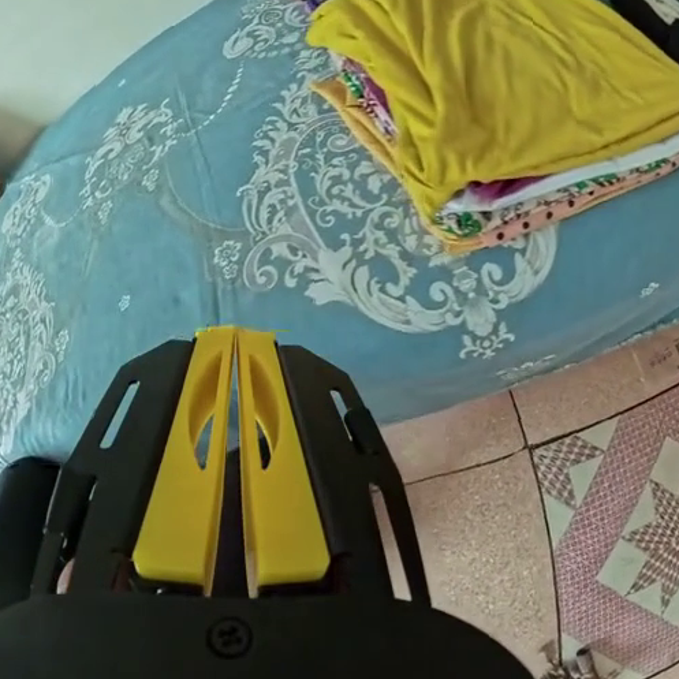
pixel (103, 111) distance from viewpoint: 31.6 inches
pixel (334, 66) compared to pixel (245, 305), nearer: pixel (245, 305)
depth of pixel (36, 358): 23.0 inches
pixel (242, 309) depth (from camera): 17.8 inches
camera-nearest of pixel (260, 220) and pixel (435, 238): pixel (435, 238)
